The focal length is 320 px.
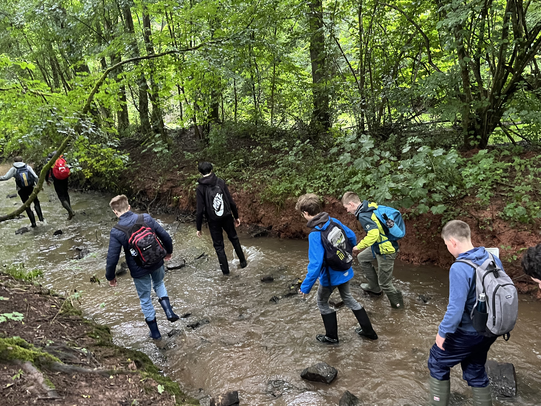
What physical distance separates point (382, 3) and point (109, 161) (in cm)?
827

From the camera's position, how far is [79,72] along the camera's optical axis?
1018 cm

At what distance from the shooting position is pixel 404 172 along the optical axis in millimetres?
6506

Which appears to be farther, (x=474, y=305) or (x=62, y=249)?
(x=62, y=249)

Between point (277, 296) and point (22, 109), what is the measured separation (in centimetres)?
600

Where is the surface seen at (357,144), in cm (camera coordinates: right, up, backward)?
(168, 113, -616)

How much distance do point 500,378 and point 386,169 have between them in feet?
11.5

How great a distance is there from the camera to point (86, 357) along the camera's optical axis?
139 inches

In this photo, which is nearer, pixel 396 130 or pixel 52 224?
pixel 396 130

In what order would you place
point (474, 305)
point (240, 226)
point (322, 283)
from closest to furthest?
point (474, 305) < point (322, 283) < point (240, 226)

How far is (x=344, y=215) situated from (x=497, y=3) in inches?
198

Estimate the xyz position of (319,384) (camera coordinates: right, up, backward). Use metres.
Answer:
(0.59, -2.17, -3.87)

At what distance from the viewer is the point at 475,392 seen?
9.94ft

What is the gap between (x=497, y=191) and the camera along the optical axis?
6.03 meters

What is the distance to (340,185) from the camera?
26.0ft

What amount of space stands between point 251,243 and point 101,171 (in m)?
7.48

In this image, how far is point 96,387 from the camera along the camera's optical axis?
3.09 m

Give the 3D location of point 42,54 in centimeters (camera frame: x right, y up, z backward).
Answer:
(-1040, 679, -1534)

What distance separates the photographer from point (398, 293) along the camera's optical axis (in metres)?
5.12

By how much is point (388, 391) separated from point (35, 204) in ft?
38.5

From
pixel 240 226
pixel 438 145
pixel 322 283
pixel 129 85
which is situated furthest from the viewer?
pixel 129 85

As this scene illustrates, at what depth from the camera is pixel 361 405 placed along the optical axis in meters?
3.49
